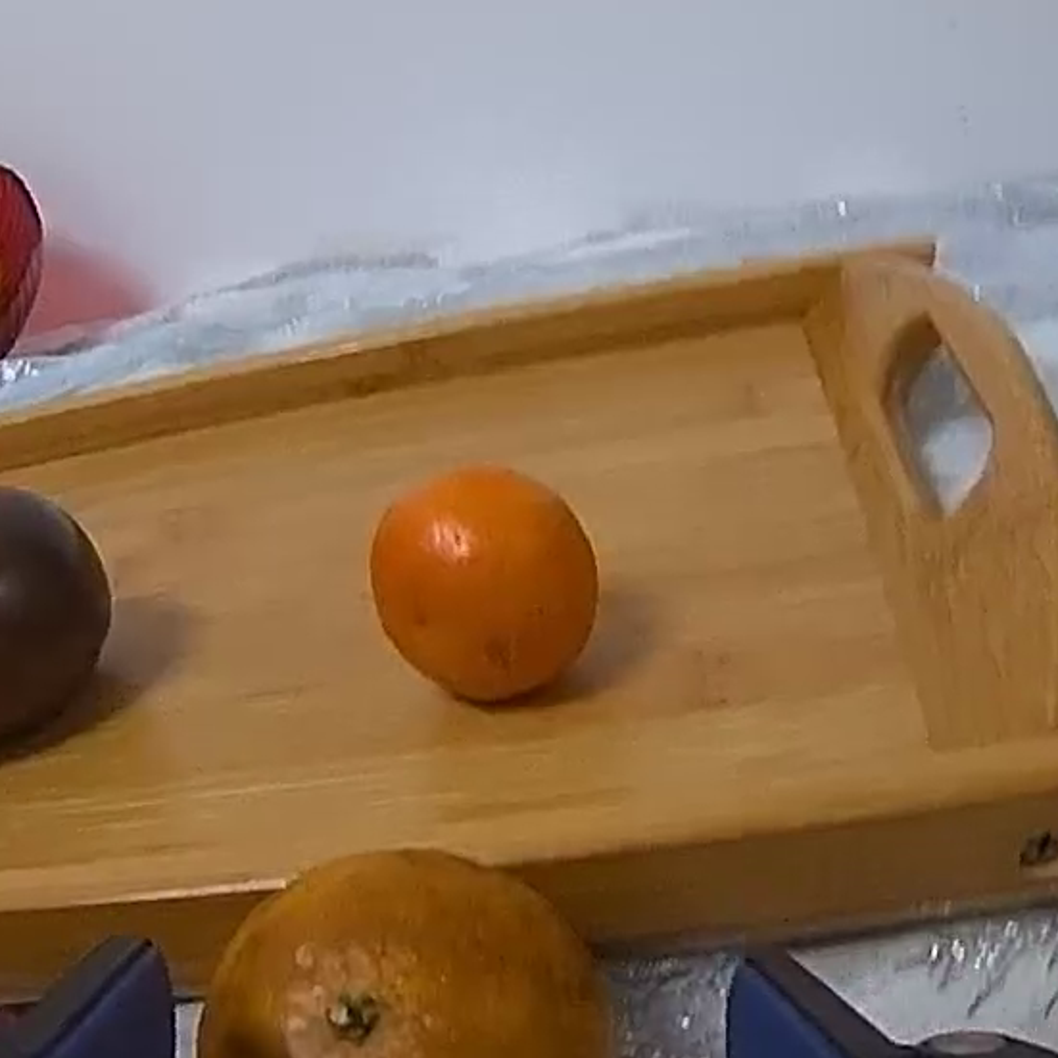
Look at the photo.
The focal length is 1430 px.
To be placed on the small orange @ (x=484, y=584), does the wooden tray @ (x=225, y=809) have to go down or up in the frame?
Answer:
Up
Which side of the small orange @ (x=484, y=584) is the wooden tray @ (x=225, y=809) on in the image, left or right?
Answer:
Left
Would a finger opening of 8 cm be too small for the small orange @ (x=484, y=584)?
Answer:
No
